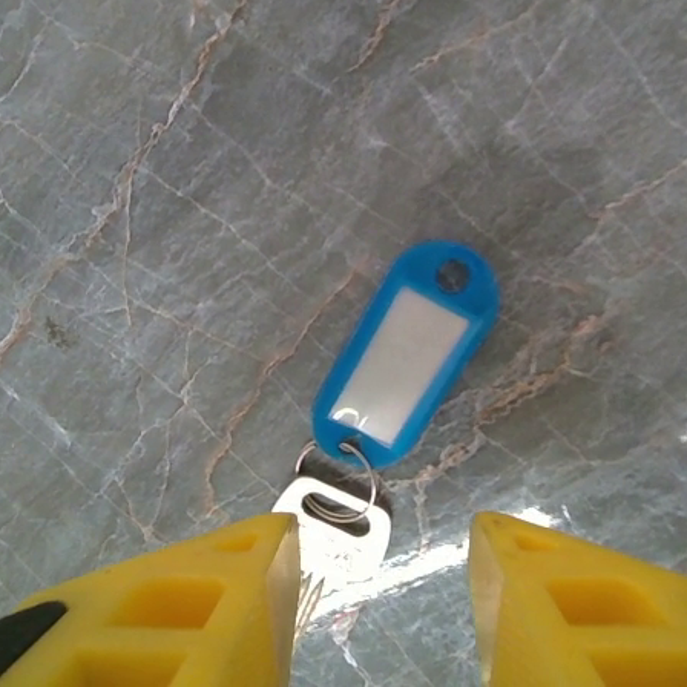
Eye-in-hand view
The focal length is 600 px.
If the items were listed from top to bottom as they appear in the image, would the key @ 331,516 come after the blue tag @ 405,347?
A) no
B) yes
B
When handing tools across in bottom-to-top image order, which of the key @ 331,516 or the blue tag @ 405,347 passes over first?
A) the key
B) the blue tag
A
